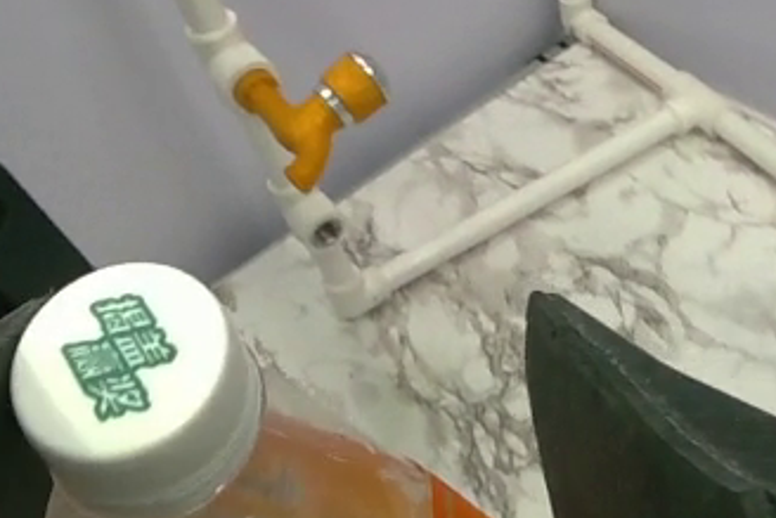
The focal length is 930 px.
**Would it be false to say the white cap at pixel <138, 379> is to the left of the orange valve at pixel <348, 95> from the camera's view?**
No.

**If a flash went off at the camera, which object would its light reach first, the orange valve or the white cap at pixel <138, 379>?**
The white cap.

**Suppose the white cap at pixel <138, 379> gets flicked horizontally so it leaves the picture as soon as possible. Does it go right or left?**
Left.

**With two side-by-side cameras at this spot, which would have the smaller pixel offset between views: the orange valve or the white cap at pixel <138, 379>?**
The orange valve.

